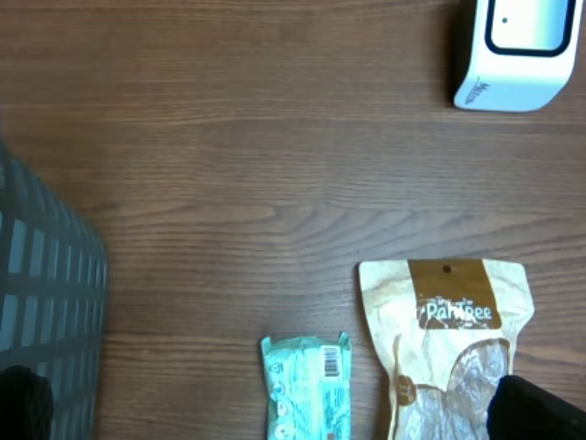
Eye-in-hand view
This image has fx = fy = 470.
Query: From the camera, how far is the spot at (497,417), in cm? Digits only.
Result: 10
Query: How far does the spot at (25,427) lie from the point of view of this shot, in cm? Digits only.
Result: 9
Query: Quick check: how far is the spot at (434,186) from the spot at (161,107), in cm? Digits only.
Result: 28
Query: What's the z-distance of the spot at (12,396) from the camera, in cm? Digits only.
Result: 8
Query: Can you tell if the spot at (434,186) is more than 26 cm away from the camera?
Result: yes
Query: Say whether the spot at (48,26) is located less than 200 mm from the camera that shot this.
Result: no
